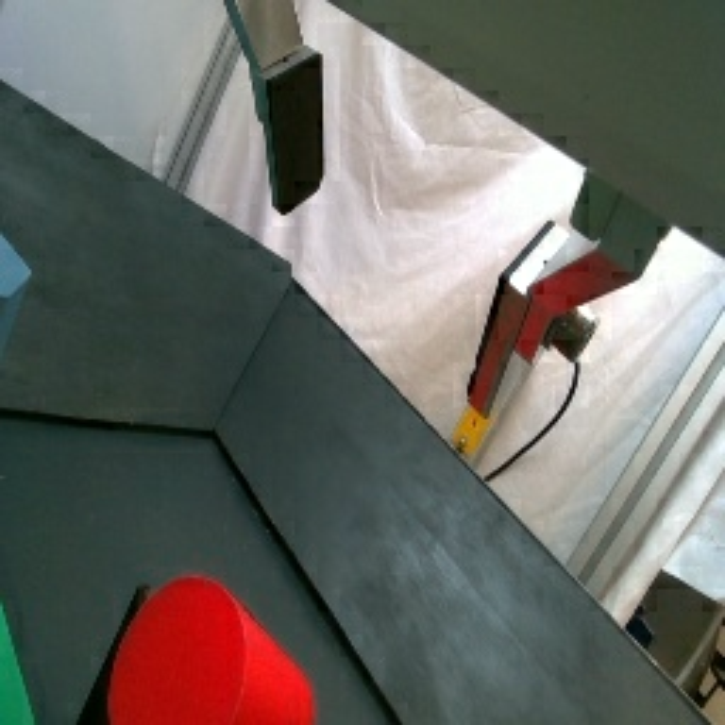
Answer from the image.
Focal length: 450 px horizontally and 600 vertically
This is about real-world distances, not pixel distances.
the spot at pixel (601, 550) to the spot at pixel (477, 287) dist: 293 mm
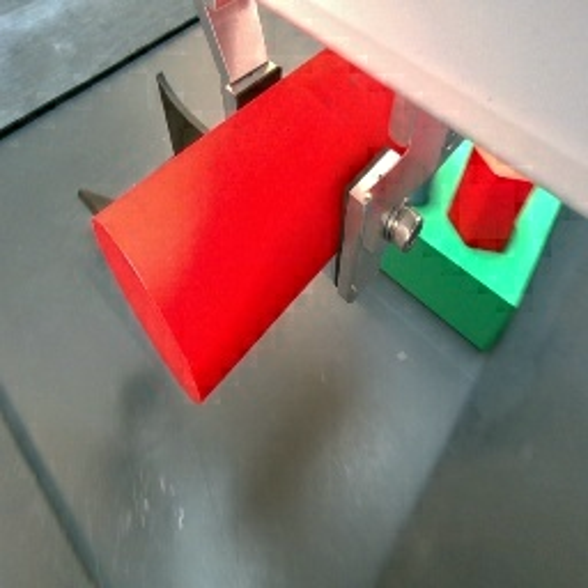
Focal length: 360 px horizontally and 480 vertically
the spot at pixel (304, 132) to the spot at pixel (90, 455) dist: 229 mm
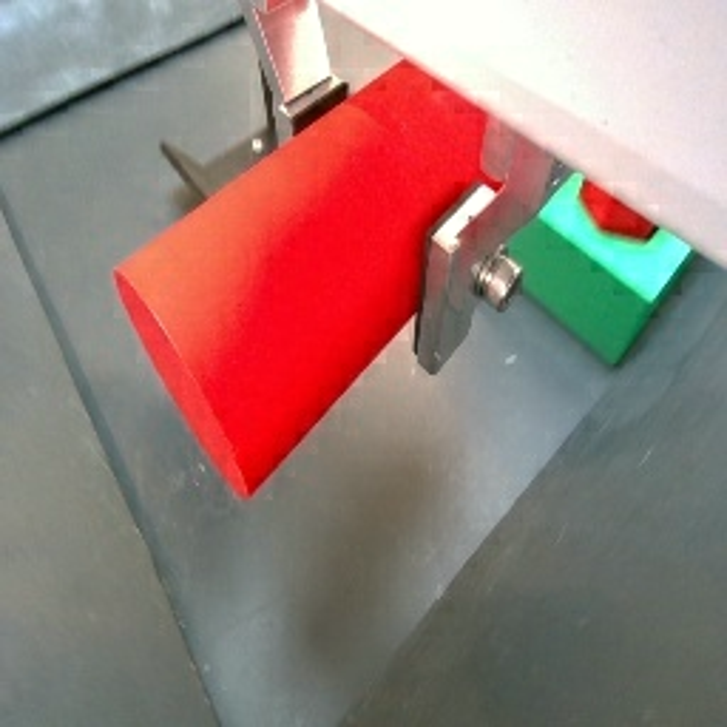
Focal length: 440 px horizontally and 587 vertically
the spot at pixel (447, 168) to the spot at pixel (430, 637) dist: 158 mm
